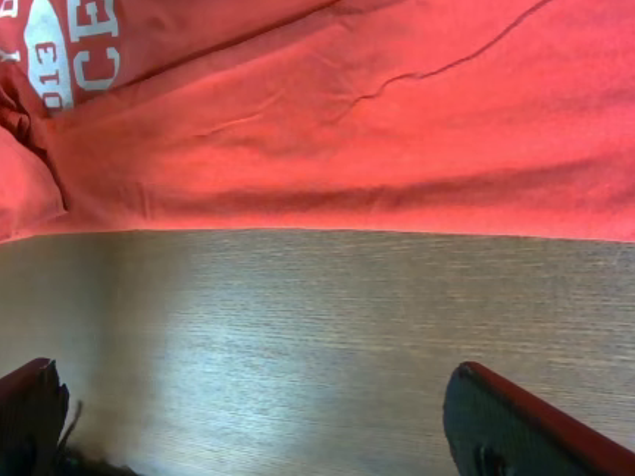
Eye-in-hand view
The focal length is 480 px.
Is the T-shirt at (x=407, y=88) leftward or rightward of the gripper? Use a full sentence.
From the hand's current position, the T-shirt at (x=407, y=88) is to the right.
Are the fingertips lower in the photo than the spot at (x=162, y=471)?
No.
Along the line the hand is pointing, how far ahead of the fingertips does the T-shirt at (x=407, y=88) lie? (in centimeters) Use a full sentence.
Along the tool axis, the T-shirt at (x=407, y=88) sits beyond the tool tip by 16.5 cm.
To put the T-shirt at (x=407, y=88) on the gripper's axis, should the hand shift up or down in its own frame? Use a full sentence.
In the end effector's frame, the vertical direction toward the T-shirt at (x=407, y=88) is up.
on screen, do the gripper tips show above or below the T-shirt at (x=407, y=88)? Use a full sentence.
The gripper tips appear below the T-shirt at (x=407, y=88) in the image.
